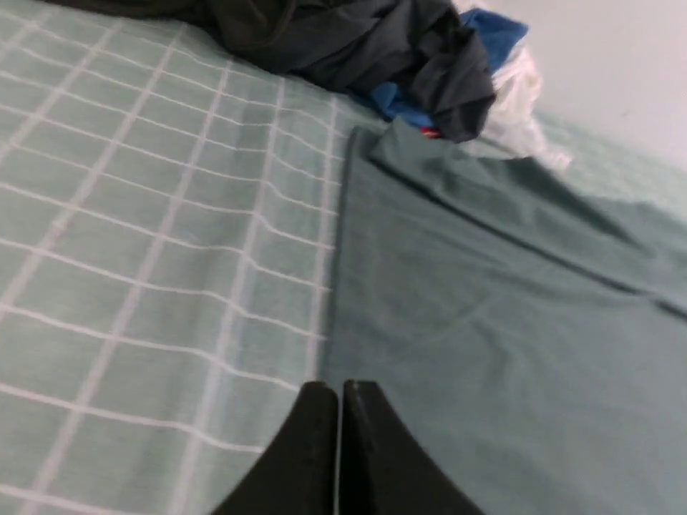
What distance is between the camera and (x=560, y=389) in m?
0.391

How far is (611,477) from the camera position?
35.8 centimetres

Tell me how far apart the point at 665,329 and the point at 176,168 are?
0.387 meters

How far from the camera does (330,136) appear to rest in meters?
0.511

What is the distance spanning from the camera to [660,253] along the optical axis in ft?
1.947

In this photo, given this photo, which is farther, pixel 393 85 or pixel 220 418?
pixel 393 85

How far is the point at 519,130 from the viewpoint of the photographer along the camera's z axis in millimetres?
670

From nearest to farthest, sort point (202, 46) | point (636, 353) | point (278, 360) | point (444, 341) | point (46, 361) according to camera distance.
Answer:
point (46, 361) → point (278, 360) → point (444, 341) → point (636, 353) → point (202, 46)

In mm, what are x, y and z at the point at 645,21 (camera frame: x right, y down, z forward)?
(330, -259, 720)

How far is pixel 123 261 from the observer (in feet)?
1.041

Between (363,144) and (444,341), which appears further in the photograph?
(363,144)

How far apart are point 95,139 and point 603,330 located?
364 millimetres

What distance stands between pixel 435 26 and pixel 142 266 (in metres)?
0.396

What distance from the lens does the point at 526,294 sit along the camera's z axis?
0.452 m

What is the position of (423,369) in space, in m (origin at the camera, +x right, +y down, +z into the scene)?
(0.043, 0.061, 0.350)

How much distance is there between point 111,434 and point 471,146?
462mm

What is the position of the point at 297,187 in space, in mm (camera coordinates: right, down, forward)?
(-31, -47, 435)

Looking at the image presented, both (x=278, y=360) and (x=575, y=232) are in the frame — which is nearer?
(x=278, y=360)

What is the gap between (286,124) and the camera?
495 mm

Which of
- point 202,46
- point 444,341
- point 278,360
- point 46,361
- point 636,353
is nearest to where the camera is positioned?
point 46,361

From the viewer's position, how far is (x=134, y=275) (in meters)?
0.312

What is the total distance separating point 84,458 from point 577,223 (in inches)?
17.91

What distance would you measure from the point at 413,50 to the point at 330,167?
17.2cm
